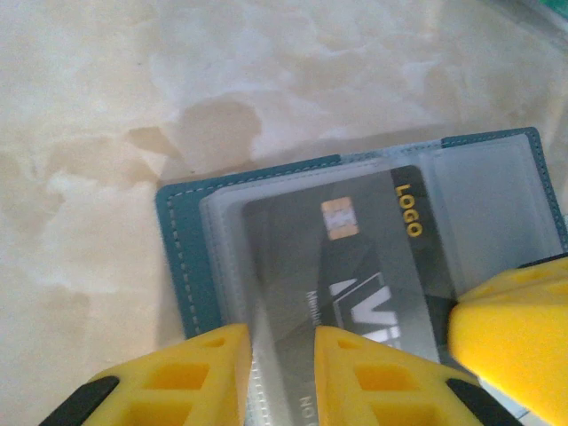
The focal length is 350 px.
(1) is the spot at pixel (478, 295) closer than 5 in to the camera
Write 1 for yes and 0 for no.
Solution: 1
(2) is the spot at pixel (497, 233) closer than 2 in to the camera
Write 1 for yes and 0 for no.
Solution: 0
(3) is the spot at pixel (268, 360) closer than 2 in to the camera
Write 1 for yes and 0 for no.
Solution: 0
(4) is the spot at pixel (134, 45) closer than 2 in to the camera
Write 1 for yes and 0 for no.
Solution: 0
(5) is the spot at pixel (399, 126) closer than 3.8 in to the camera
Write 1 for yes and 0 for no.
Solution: 0
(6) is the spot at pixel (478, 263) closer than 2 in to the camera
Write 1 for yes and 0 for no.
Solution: 0
